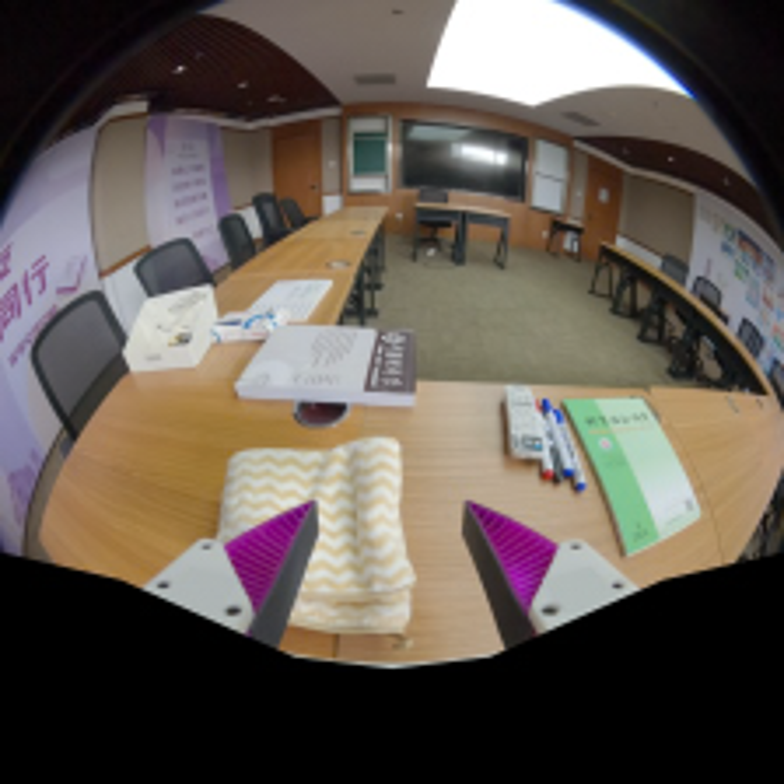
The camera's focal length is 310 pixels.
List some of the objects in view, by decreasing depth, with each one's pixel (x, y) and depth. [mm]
1. large black screen: [470, 159]; 4011 mm
2. black mesh chair: [432, 225]; 3949 mm
3. wooden desk: [460, 215]; 3264 mm
4. black mesh chair: [292, 208]; 2687 mm
5. black mesh chair: [271, 218]; 2117 mm
6. black mesh chair: [232, 229]; 1515 mm
7. black mesh chair: [176, 264]; 1161 mm
8. thick white book: [299, 299]; 751 mm
9. white box: [173, 330]; 516 mm
10. thick white book: [295, 362]; 491 mm
11. yellow striped cloth: [358, 579]; 222 mm

